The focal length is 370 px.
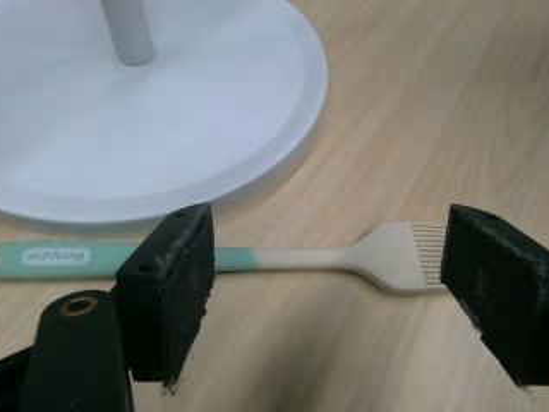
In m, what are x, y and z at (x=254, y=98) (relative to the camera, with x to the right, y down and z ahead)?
(-0.010, -0.056, 0.195)

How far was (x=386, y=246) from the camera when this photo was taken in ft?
0.507

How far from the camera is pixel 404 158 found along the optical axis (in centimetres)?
19.1

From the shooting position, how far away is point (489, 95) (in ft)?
0.731

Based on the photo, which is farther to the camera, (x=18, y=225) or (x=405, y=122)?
(x=405, y=122)

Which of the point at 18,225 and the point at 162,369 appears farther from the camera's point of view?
the point at 18,225

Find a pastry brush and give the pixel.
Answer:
(217, 258)

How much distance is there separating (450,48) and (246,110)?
0.157 metres

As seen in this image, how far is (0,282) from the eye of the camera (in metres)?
0.147

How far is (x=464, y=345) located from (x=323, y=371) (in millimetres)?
57

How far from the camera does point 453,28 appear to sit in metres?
0.260

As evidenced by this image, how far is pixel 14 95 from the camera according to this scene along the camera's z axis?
7.34 inches

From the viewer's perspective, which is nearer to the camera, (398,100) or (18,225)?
(18,225)

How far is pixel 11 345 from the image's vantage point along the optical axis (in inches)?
5.33

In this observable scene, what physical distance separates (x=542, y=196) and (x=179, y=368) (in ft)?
0.637

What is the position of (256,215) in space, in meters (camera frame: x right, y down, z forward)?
(-0.008, 0.004, 0.169)

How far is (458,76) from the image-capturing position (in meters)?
0.231

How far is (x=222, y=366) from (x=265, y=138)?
0.336 feet
